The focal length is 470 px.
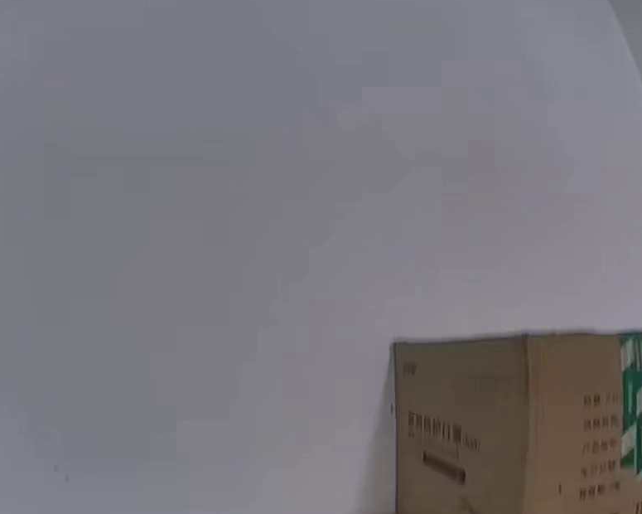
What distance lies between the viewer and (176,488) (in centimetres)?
107.5

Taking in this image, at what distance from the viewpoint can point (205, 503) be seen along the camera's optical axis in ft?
3.557

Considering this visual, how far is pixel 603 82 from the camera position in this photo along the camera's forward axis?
5.690 ft

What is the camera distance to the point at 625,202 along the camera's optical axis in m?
1.626

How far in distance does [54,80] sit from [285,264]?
91.2cm

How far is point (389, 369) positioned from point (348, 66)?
0.929 meters

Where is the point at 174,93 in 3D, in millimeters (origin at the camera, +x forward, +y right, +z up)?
(1307, -409, 497)

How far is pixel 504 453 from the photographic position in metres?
0.742

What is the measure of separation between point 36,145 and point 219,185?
56.0 centimetres

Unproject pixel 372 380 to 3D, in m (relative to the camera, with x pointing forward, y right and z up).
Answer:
(1.259, 0.146, -0.331)

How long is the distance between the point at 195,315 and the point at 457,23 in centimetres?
138.3

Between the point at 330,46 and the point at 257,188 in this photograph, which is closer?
the point at 257,188

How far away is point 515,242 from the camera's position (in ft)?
4.763

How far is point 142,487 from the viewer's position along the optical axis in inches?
41.52

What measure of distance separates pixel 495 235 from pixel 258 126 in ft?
2.577

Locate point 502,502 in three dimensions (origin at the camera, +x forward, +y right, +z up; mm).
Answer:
(720, 339, -408)

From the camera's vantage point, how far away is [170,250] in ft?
3.955

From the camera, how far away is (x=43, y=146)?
118.9 cm

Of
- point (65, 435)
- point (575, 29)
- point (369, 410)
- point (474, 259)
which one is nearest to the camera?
point (65, 435)

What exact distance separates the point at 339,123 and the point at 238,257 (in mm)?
509

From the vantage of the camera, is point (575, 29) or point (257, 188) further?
point (575, 29)

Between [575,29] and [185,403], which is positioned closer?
[185,403]

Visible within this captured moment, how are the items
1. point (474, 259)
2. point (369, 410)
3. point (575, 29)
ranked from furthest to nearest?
1. point (575, 29)
2. point (474, 259)
3. point (369, 410)
